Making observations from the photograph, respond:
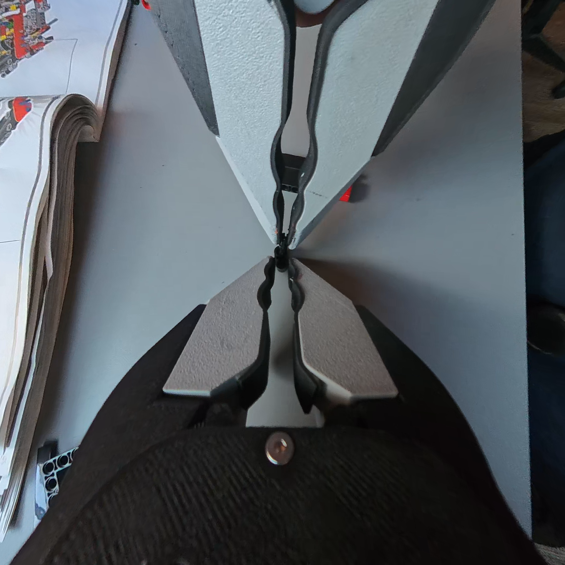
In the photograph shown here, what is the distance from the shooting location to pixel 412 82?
72 mm

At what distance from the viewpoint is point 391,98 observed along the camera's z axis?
0.075m

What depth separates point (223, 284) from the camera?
0.506ft

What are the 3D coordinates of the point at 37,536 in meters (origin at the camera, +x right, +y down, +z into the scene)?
(-0.043, 0.045, 0.042)

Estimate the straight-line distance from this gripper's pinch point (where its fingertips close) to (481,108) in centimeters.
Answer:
18.5

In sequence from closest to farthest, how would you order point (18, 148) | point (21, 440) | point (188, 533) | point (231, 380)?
point (188, 533) < point (231, 380) < point (21, 440) < point (18, 148)

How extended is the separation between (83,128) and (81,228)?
0.077m

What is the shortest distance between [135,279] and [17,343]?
0.216 ft

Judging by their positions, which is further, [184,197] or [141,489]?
[184,197]

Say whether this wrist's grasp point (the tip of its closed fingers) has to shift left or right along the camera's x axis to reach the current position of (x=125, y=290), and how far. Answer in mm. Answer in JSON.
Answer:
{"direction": "left", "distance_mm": 103}

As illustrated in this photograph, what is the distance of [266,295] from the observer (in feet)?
0.359

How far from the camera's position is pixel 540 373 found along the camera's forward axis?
0.165 meters

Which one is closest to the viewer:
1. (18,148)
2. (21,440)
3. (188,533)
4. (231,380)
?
(188,533)

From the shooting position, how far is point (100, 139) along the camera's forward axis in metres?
0.186

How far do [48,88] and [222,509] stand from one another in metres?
0.311

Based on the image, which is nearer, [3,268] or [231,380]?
[231,380]

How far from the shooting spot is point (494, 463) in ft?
0.405

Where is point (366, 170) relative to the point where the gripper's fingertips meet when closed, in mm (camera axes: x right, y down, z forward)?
(60, -64, 15)

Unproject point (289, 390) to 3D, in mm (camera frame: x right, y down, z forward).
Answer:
(4, 63, 137)

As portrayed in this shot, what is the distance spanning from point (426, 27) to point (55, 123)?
211 mm

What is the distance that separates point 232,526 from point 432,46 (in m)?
0.120

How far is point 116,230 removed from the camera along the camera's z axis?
0.548 feet

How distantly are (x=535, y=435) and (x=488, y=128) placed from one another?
233 mm

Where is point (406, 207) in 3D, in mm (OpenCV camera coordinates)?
(83, -51, 159)

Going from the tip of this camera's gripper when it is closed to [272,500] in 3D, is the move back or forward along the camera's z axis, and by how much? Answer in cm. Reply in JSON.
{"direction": "back", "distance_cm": 10.9}

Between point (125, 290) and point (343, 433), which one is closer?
point (343, 433)

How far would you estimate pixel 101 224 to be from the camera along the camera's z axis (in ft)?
0.553
